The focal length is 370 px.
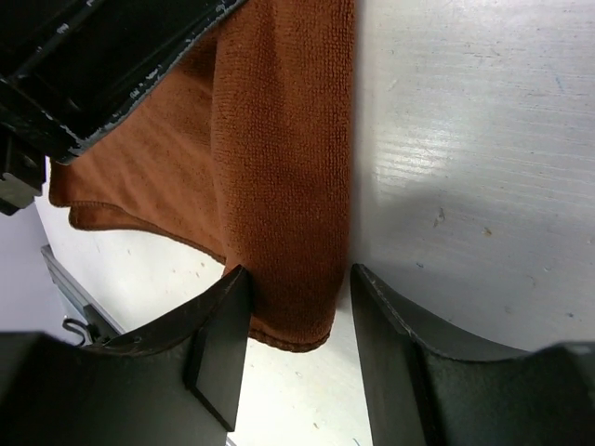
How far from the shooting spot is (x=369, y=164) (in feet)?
0.43

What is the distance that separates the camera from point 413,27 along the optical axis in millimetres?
106

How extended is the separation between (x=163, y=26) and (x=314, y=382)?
7.15 inches

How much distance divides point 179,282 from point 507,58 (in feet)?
0.85

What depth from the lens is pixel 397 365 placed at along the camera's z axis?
2.99 inches

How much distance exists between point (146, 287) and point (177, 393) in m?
0.31

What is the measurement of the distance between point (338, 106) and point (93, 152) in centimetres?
20.5

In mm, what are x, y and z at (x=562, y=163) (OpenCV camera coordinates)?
(66, -17, 93)

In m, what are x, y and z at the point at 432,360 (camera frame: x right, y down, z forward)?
(0.020, 0.020, 0.056)

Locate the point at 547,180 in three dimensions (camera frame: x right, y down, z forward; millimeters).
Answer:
(64, -13, 96)

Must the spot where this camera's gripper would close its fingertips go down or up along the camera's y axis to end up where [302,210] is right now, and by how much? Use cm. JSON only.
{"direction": "up", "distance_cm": 2.5}

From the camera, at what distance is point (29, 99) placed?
91 millimetres

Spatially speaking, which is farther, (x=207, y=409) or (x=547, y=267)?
(x=547, y=267)

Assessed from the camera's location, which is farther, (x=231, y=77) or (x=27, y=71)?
(x=231, y=77)

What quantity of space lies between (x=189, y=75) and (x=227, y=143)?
0.04 metres

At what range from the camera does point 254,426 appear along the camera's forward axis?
11.13 inches

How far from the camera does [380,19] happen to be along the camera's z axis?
0.366 ft

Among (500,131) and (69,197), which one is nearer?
(500,131)

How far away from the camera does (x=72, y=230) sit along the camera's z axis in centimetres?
47.4

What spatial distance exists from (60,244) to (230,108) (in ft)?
1.83

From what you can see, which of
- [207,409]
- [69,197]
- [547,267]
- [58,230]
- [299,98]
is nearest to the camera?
[207,409]

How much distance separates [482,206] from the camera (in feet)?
0.36

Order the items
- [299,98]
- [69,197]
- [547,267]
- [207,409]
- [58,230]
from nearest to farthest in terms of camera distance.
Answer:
[207,409]
[547,267]
[299,98]
[69,197]
[58,230]

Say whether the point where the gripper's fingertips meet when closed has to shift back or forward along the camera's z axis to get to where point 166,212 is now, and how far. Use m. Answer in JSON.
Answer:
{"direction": "forward", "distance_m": 0.076}

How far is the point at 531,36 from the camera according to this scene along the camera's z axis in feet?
0.29

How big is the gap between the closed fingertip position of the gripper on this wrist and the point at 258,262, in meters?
0.02

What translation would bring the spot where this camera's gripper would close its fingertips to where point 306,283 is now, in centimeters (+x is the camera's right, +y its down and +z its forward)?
(0.2, 0.4, -0.2)
